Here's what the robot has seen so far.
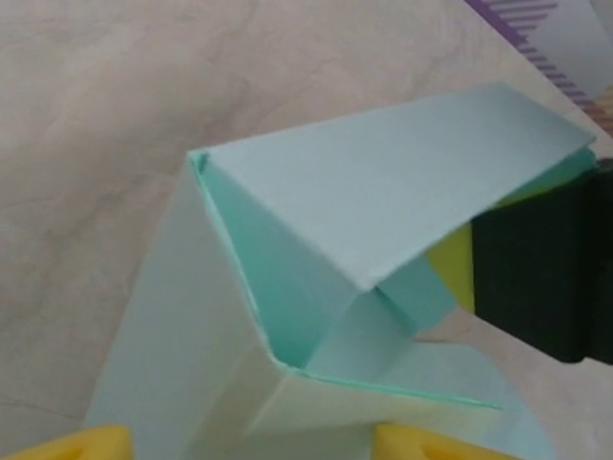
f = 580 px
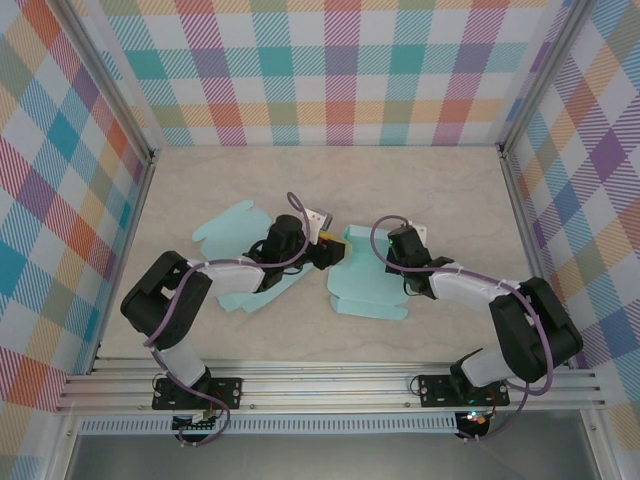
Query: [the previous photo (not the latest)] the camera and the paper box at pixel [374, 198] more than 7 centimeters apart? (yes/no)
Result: Yes
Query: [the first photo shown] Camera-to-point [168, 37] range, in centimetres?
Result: 30.9 centimeters
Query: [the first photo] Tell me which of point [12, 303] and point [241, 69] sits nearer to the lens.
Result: Point [12, 303]
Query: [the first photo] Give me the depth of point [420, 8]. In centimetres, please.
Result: 49.0 centimeters
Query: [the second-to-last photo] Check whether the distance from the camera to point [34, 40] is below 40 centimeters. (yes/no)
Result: Yes
